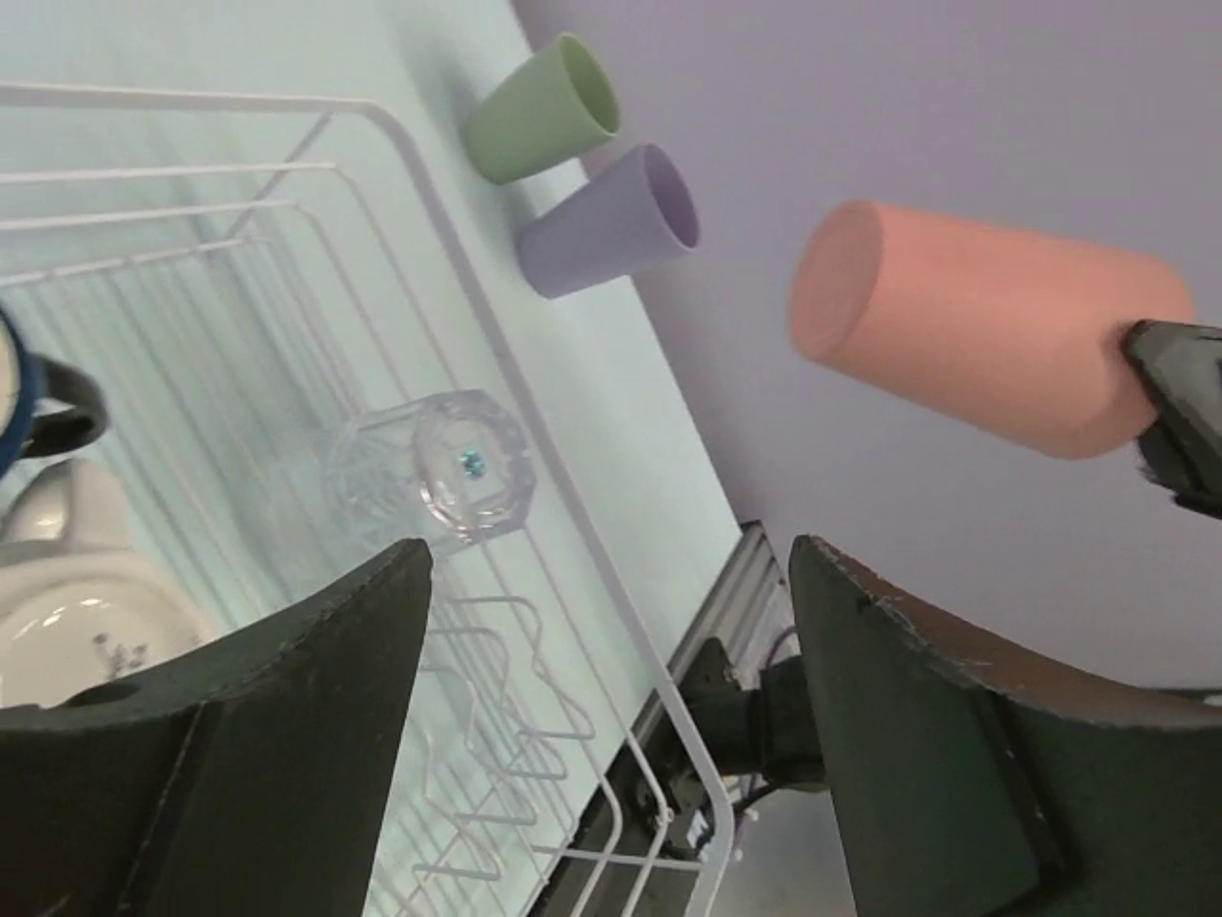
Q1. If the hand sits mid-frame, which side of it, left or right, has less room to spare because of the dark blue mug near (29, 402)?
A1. Left

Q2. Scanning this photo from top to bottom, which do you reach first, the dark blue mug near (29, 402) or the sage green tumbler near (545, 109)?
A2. The sage green tumbler

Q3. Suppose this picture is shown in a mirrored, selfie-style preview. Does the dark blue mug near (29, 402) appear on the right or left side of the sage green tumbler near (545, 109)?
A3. Right

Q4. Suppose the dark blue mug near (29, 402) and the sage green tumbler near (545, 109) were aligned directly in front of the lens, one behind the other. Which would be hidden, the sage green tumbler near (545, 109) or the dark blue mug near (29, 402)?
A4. The sage green tumbler

